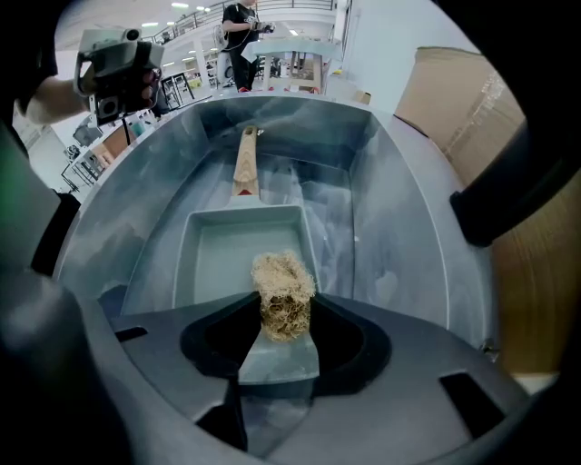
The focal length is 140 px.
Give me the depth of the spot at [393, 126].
Around 14.0 centimeters.
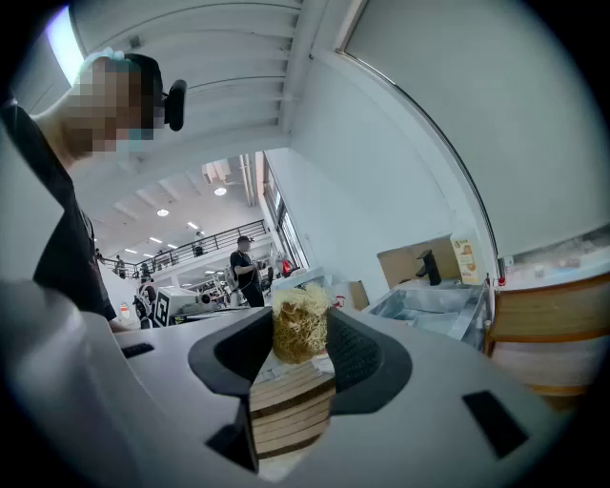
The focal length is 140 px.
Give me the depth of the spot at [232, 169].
Around 461.9 centimeters.
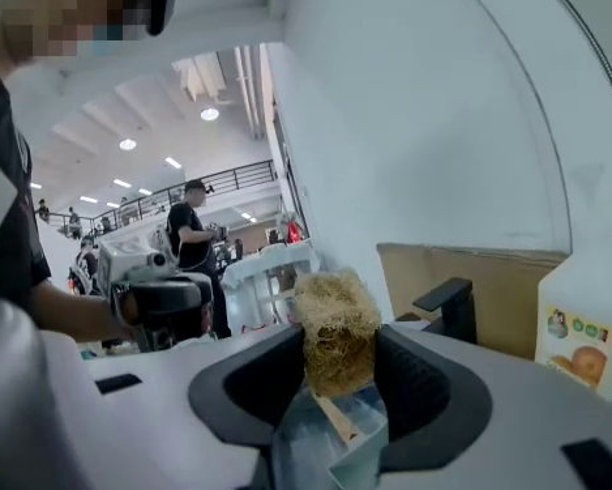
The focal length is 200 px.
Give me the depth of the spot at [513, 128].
Around 16.0 centimeters.
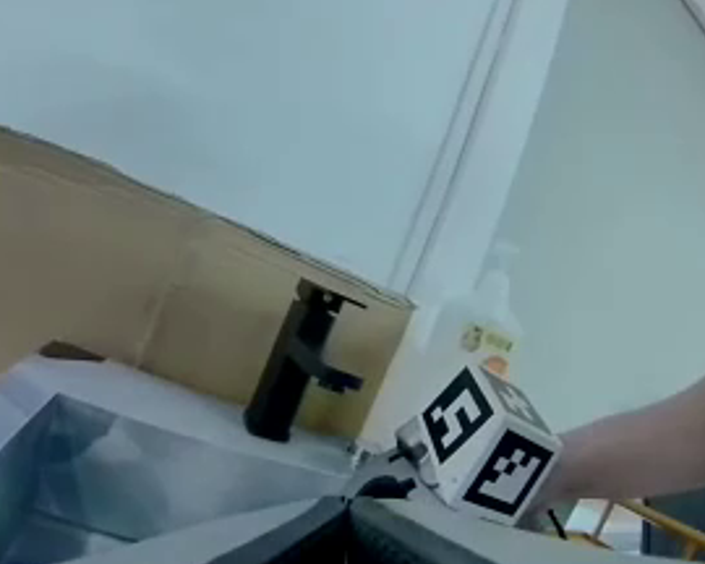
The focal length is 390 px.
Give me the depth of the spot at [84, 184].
Around 39.8 centimeters.
